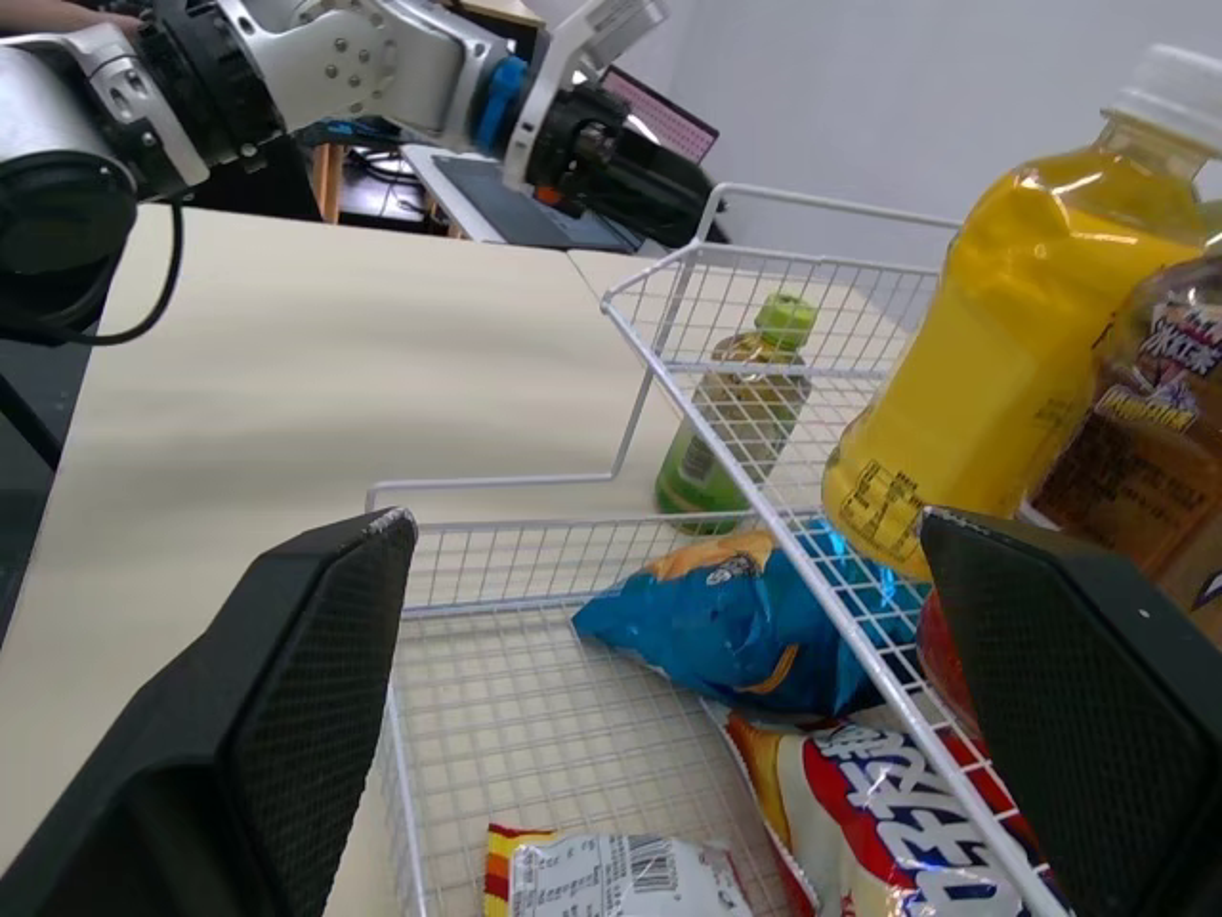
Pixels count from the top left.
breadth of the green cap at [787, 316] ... 2.9 cm.
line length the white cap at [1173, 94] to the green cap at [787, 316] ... 21.9 cm.
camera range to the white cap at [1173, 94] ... 16.9 cm.
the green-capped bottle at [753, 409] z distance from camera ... 39.8 cm.
